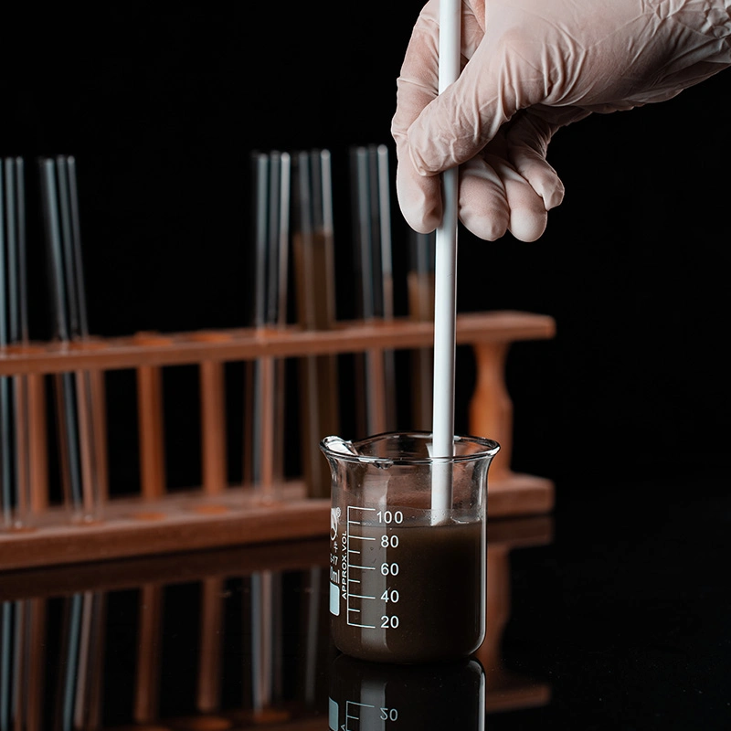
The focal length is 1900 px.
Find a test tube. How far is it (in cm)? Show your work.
Pixel: (67, 331)
Edge pixels: (56, 158), (89, 520)
Span in the image = √((89 - 56)² + (520 - 158)²) = 364 px
Real span ≈ 15.9 cm
Distance = focal length × real span / span in the image = 1900 × 15.9 / 364 = 83.0 cm
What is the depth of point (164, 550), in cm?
83.7
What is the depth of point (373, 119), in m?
1.02
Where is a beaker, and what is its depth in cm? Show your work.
Pixel: (407, 546)
Edge pixels: (407, 433), (407, 662)
Span in the image = 662 - 433 = 229 px
Real span ≈ 7.8 cm
Distance = focal length × real span / span in the image = 1900 × 7.8 / 229 = 64.7 cm
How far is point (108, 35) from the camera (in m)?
0.94
